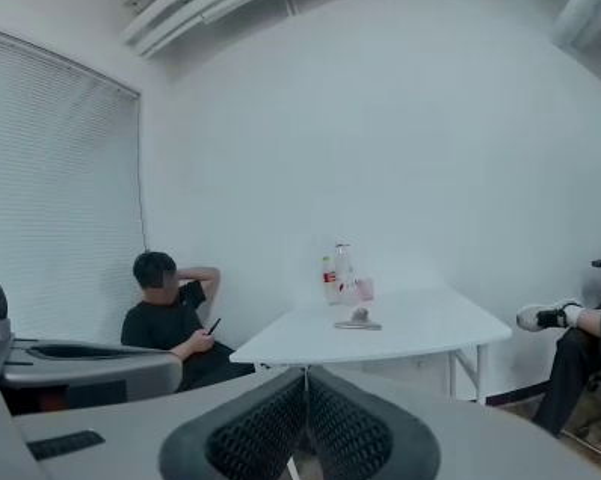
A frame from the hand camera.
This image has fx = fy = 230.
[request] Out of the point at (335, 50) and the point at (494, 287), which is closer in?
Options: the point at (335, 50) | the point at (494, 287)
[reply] the point at (494, 287)
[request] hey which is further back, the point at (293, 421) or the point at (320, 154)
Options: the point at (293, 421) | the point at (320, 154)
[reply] the point at (320, 154)
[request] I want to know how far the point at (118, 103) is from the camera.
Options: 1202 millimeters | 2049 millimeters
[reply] 1202 millimeters
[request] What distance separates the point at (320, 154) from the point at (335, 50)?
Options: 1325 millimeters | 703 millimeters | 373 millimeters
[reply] 703 millimeters
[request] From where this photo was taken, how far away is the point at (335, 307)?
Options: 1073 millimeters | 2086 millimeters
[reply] 1073 millimeters
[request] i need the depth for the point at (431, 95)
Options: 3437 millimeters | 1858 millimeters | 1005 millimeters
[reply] 1005 millimeters
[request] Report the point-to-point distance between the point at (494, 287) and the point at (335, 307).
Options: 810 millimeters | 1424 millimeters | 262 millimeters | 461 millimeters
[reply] 810 millimeters
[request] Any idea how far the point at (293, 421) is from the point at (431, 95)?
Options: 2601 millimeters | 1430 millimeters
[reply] 1430 millimeters
